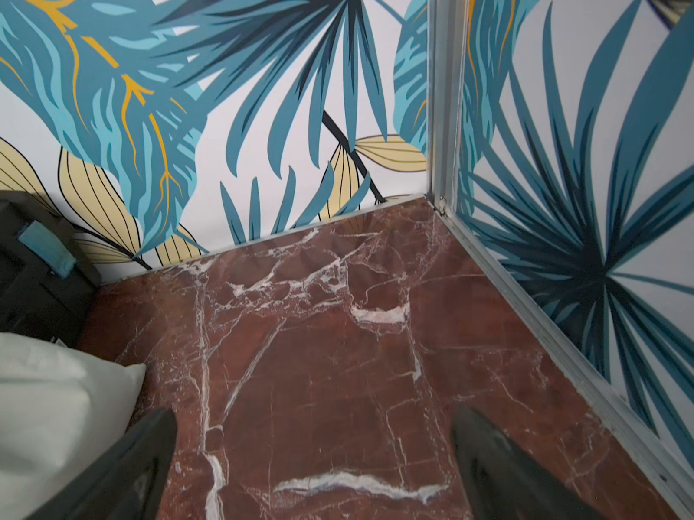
### How far from the camera would you say the spot at pixel <120, 56> is? A rough figure will do.
0.33 m

### Checking: how far is the spot at pixel <120, 56> from the spot at pixel <347, 333>? A rough figure will do.
0.42 m

### The spot at pixel <649, 91> or the spot at pixel <266, 182>, which one's closer?
The spot at pixel <649, 91>

### At what distance from the camera does the spot at pixel <376, 121> appear? A rough figure will do.
0.45 m

### Camera distance of the spot at pixel <347, 333>? A rough figure will do.
0.33 m

### Along the viewing direction, how far away is the spot at pixel <39, 297>? A rough figure will do.
0.33 m

### Report the depth value at the spot at pixel <628, 382>. A rough figure will do.
0.29 m

### how far is it the spot at pixel <266, 182> to the spot at pixel <376, 121>
A rough figure will do.
0.19 m

